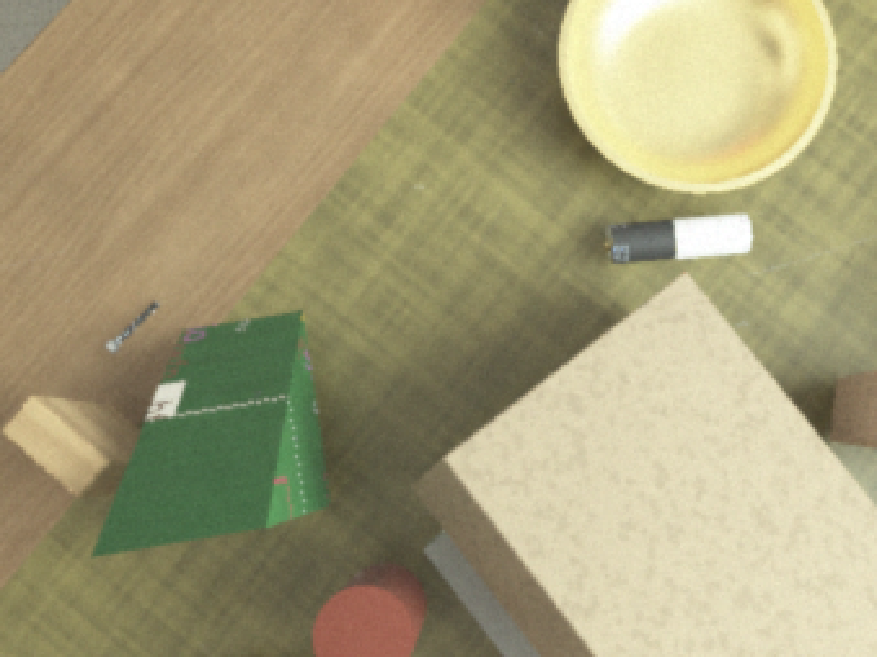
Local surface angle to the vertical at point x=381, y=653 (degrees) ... 90
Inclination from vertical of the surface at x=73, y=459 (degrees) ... 90
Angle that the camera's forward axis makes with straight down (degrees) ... 7
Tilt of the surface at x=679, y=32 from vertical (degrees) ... 90
